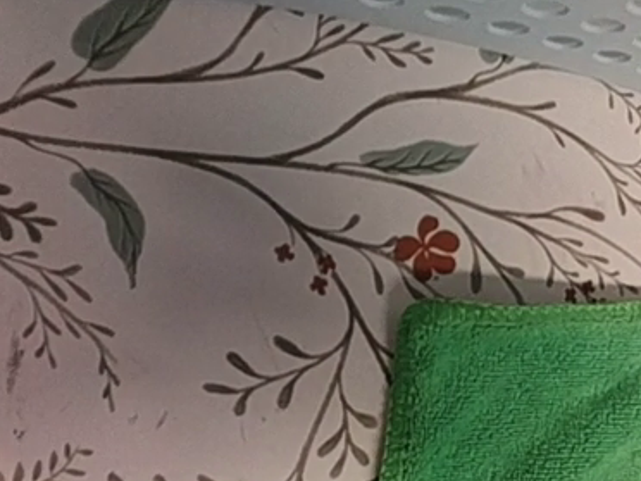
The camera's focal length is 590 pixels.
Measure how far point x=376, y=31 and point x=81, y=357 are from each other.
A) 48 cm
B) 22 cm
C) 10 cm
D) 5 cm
C
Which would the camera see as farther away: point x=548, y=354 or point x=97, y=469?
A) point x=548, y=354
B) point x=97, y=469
A
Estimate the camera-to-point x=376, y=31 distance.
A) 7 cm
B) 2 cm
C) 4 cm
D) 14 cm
D
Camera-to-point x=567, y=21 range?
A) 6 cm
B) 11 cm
B
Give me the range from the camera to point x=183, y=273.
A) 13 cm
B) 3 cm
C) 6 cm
A
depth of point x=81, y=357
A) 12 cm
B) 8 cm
A
